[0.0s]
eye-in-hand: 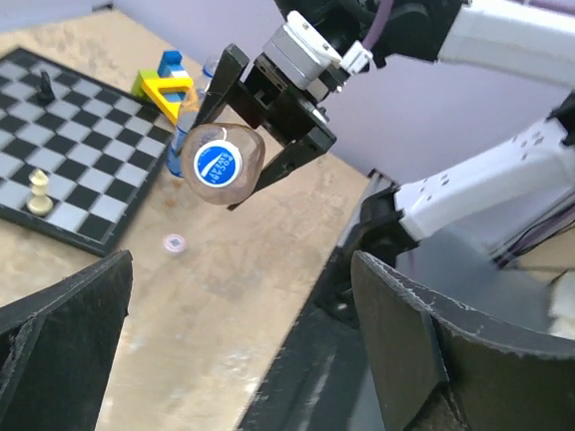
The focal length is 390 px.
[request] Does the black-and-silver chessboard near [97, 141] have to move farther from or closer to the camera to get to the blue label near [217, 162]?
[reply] closer
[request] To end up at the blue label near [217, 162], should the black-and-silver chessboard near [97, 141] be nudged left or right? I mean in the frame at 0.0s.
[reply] right
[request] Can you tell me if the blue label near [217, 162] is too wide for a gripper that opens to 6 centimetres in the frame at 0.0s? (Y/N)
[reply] N
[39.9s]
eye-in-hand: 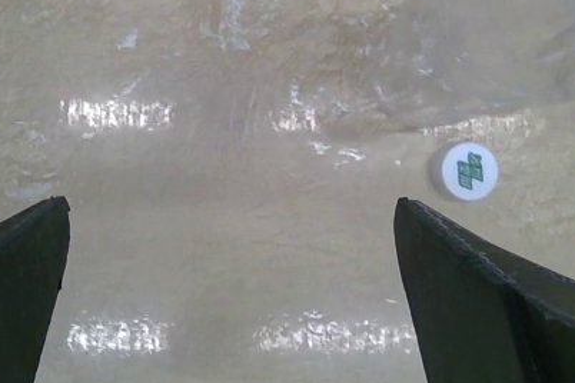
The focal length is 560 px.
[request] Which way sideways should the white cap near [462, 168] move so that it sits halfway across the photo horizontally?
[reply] left
